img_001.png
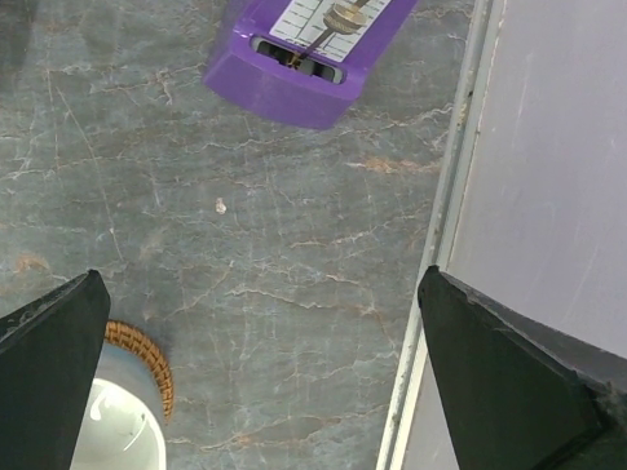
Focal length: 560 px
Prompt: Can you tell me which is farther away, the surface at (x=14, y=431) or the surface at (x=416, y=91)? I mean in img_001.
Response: surface at (x=416, y=91)

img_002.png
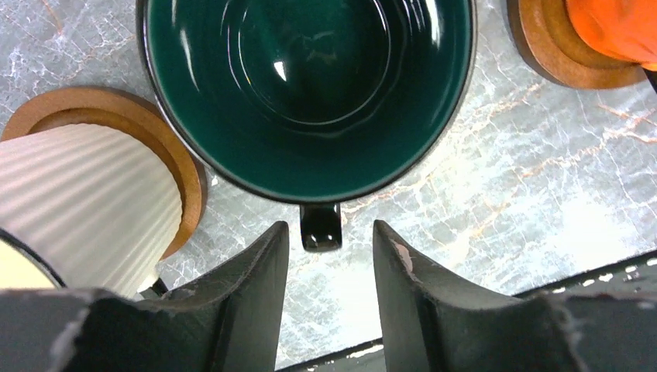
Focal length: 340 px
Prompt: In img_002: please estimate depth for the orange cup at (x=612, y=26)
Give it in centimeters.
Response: 13.8

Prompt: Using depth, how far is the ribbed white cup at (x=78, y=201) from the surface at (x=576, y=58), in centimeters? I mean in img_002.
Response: 23.4

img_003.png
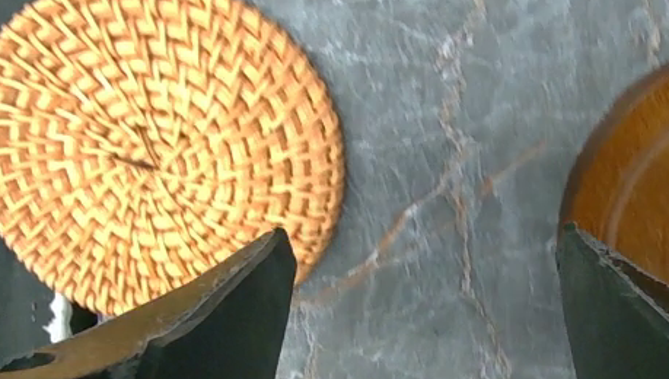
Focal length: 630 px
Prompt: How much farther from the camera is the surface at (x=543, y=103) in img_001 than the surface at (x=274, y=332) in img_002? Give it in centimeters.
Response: 28.3

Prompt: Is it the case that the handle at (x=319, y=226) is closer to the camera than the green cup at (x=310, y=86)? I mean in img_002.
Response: yes

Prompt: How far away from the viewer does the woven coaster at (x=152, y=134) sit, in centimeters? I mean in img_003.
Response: 17.4

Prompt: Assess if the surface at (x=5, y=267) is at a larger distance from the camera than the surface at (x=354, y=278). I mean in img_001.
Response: no

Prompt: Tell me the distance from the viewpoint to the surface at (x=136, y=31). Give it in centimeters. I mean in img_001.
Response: 34.4

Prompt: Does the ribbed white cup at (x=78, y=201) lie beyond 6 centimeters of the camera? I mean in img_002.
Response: yes

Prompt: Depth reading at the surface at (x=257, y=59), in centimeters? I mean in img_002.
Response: 14.8

